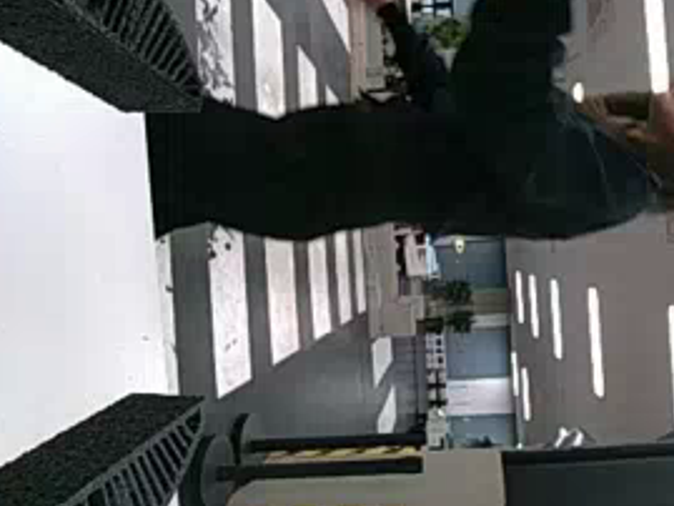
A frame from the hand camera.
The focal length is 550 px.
<question>i need the depth for the spot at (x=439, y=502)
(1) 116 cm
(2) 225 cm</question>
<answer>(2) 225 cm</answer>
<question>Order the spot at (x=372, y=269) and the spot at (x=101, y=174) by distance to the camera: which is closest?
(1) the spot at (x=372, y=269)
(2) the spot at (x=101, y=174)</question>
<answer>(2) the spot at (x=101, y=174)</answer>
<question>What distance is the spot at (x=16, y=291) from the camera at?
(1) 14 cm
(2) 24 cm
(3) 44 cm
(4) 8 cm</question>
<answer>(3) 44 cm</answer>
<question>depth check: the spot at (x=412, y=462) beyond the spot at (x=249, y=326)?
(1) No
(2) Yes</question>
<answer>(1) No</answer>
<question>In the actual world, the spot at (x=349, y=266) is how far from the spot at (x=412, y=462)?
(1) 680 cm
(2) 347 cm</question>
<answer>(2) 347 cm</answer>
<question>Depth to the spot at (x=349, y=266), please.
(1) 554 cm
(2) 903 cm</question>
<answer>(1) 554 cm</answer>
